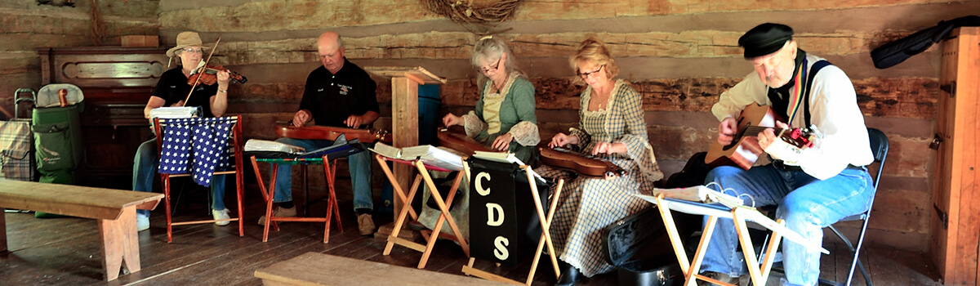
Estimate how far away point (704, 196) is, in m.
2.516
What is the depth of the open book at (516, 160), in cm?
335.2
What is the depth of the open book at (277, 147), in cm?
427.7
